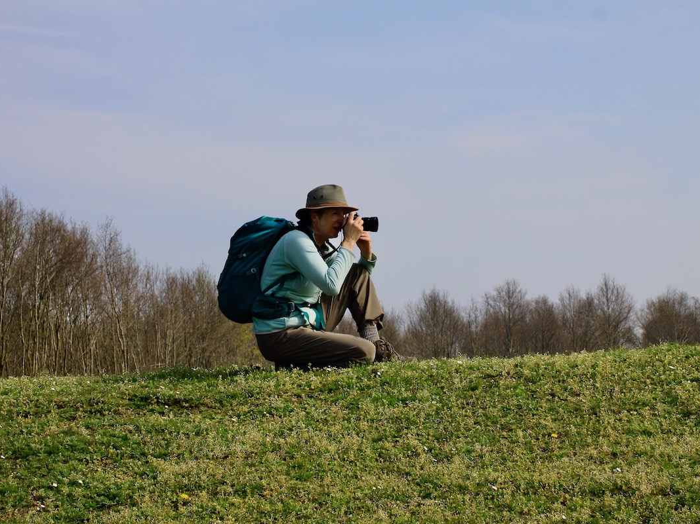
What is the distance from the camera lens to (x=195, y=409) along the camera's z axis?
10465 millimetres

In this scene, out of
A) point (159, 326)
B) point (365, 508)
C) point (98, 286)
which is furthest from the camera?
point (159, 326)

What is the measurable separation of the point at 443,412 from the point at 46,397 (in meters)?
5.63

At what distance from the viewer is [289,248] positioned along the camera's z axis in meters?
10.9

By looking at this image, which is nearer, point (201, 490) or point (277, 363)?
point (201, 490)

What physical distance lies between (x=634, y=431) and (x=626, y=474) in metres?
1.44

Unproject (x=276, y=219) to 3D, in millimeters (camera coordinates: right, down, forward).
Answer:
(-1122, -645, 11537)

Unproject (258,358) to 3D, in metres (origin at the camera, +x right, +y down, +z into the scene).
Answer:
(-9.09, 9.57, 74.73)

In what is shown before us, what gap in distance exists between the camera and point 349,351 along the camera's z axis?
37.8 ft

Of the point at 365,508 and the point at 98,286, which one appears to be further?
the point at 98,286

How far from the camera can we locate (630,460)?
8492 millimetres

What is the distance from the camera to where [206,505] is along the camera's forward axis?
784 cm

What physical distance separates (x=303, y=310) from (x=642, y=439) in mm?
4945

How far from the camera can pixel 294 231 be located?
36.2ft

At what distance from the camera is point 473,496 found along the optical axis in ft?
26.0

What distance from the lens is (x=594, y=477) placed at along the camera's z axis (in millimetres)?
8053

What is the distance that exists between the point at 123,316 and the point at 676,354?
54.7 metres

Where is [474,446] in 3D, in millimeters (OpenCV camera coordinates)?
(1489, 2209, 9081)

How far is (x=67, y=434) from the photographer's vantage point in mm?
9418

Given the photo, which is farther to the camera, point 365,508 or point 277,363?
point 277,363

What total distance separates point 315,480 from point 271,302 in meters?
3.46

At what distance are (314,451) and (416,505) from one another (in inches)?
63.4

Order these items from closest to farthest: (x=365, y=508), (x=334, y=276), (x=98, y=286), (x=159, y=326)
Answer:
(x=365, y=508) < (x=334, y=276) < (x=98, y=286) < (x=159, y=326)
